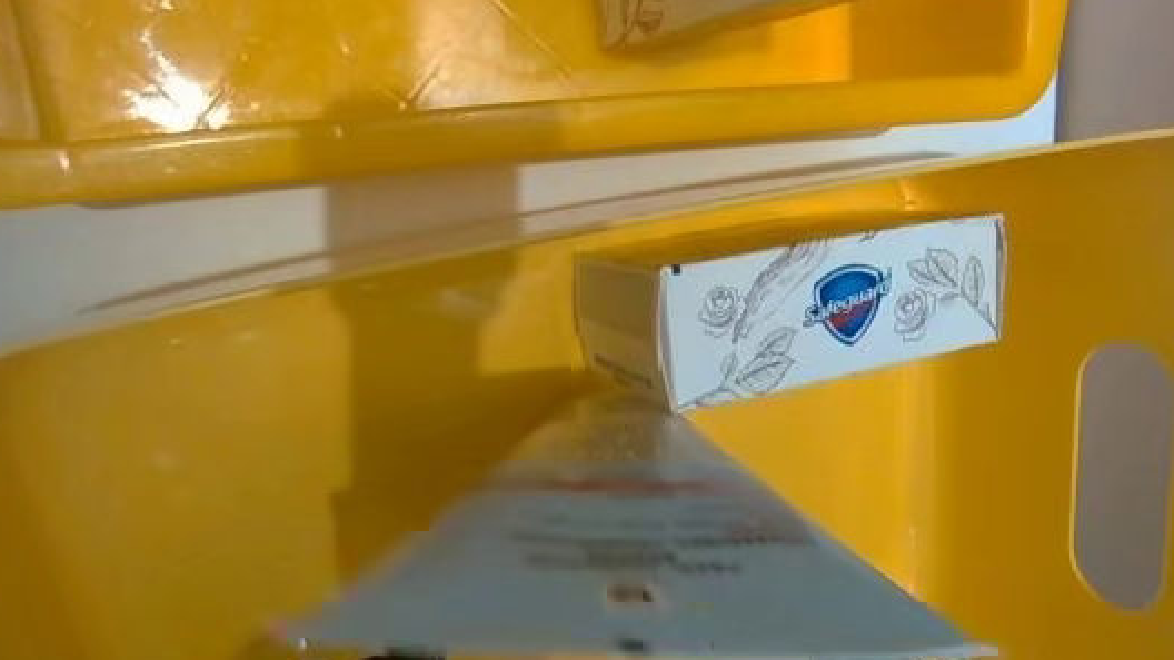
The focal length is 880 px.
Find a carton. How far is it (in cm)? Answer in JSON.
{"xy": [794, 321], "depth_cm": 20.2}
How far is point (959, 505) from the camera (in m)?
0.30
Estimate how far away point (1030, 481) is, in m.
0.27
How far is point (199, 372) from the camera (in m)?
0.23
